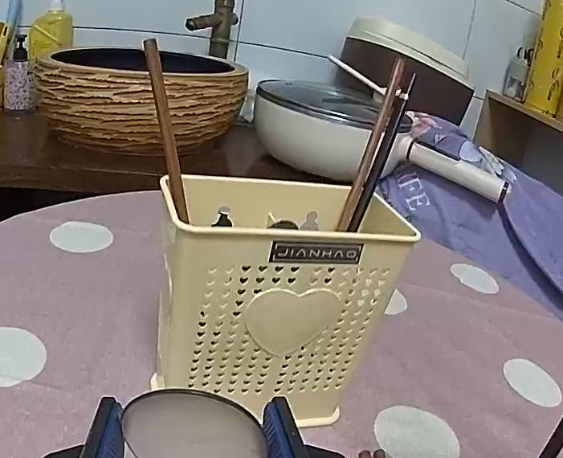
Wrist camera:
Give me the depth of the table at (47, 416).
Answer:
28.2 cm.
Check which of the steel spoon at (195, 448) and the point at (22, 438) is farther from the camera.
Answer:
The point at (22, 438).
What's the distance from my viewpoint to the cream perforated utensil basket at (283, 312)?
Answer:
27.0 cm.
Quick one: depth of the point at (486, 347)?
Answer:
47.2 cm.
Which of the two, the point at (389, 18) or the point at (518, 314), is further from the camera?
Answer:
The point at (389, 18).
